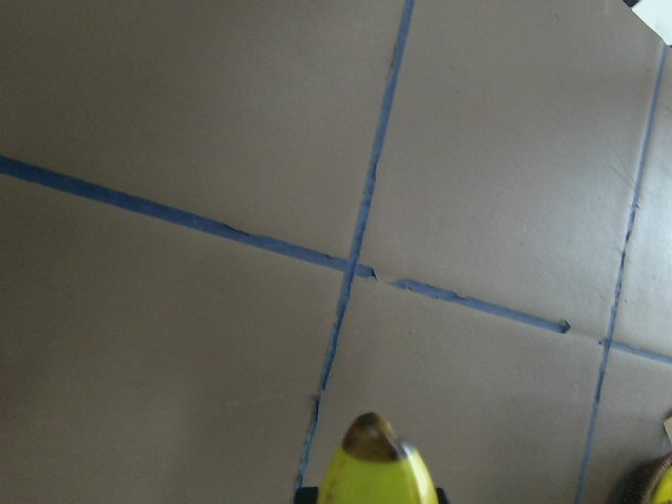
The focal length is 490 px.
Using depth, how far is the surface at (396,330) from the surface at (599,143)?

35.4 cm

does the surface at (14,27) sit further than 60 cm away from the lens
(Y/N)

N

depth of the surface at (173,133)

33.2 cm

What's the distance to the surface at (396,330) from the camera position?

43.8 cm

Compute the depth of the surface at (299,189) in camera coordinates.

38.2 cm

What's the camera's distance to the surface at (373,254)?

42.1 cm

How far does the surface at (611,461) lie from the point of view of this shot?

62.6 cm

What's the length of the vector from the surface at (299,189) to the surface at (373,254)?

8.8 cm

